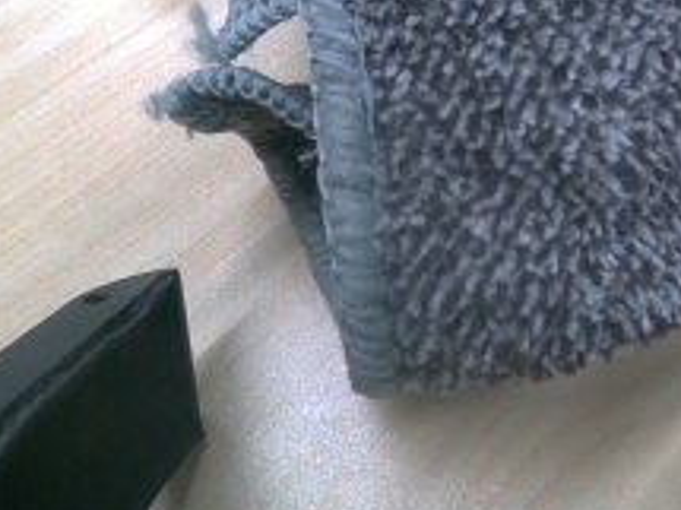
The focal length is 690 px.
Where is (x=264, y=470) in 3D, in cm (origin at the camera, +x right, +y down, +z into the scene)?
(-1.0, 3.0, 9.9)

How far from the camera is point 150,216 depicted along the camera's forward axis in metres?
0.121

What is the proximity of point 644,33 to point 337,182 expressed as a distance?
3.8 centimetres

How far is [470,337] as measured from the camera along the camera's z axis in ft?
0.239

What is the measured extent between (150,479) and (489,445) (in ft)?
0.146

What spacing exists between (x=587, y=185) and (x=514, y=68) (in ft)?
0.049

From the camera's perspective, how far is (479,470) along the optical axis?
94 mm

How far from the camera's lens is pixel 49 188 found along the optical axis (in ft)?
0.413

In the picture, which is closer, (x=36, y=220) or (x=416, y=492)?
(x=416, y=492)

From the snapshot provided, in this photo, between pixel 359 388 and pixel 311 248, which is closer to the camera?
pixel 359 388

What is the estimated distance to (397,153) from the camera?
0.237 feet

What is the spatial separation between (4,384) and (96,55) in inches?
3.49

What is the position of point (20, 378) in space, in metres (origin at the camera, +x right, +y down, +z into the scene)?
(-0.028, 0.011, 0.067)

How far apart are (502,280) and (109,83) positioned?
9.3cm

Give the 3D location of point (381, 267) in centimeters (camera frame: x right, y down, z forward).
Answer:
(0.5, 0.1, 7.3)

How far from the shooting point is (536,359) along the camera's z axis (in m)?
0.073

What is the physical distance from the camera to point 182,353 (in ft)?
0.284

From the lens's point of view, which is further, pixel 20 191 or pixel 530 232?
pixel 20 191

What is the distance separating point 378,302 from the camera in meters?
0.074

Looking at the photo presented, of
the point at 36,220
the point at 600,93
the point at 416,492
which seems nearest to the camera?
the point at 600,93

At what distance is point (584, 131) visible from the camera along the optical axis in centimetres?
7.2

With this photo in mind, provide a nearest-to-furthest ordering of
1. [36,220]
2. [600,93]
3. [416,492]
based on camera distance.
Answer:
[600,93], [416,492], [36,220]
